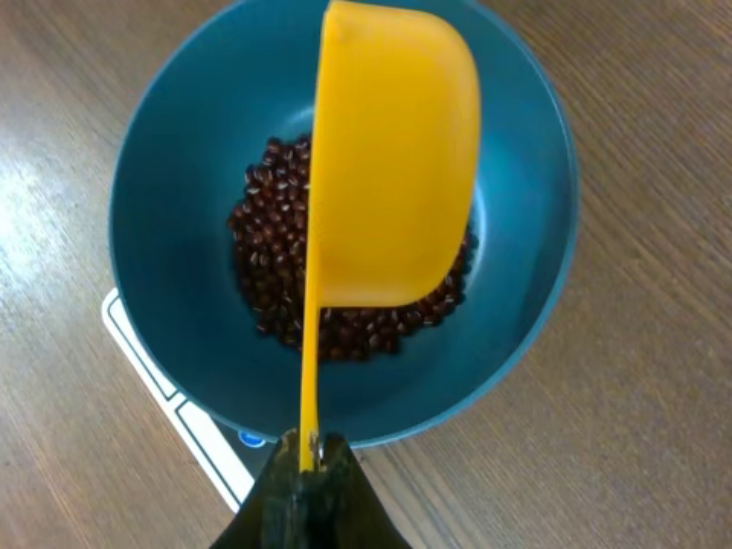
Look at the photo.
Question: How far does the surface at (208, 334) lie from the point of view of this shot? (Unit: cm)
Answer: From the lens, the surface at (208, 334) is about 20.9 centimeters away.

Question: For this image, determine the depth of the surface at (481, 478). (Unit: cm)
Answer: The surface at (481, 478) appears at a camera distance of 25.5 centimeters.

Question: Measured from the camera, is the surface at (281, 86) farther than the surface at (450, 55)?
Answer: Yes.

Question: Where along the depth axis is the surface at (284, 179), counting from the camera? (Unit: cm)
Answer: Seen from the camera, the surface at (284, 179) lies at a depth of 23.9 centimeters.

Question: What's the depth to the surface at (633, 397)? (Unit: cm)
Answer: Seen from the camera, the surface at (633, 397) lies at a depth of 24.8 centimeters.

Question: dist the surface at (284, 179) to the surface at (281, 86)? (Unit: cm)
Answer: Measured point to point, the surface at (284, 179) and the surface at (281, 86) are 4.3 centimeters apart.

Question: What's the depth to the surface at (729, 226)? (Unit: cm)
Answer: The distance between the lens and the surface at (729, 226) is 24.8 centimeters.

Question: need distance the surface at (450, 55) to the surface at (633, 397)
(Unit: cm)
Answer: distance from the surface at (450, 55) to the surface at (633, 397) is roughly 21.1 centimeters

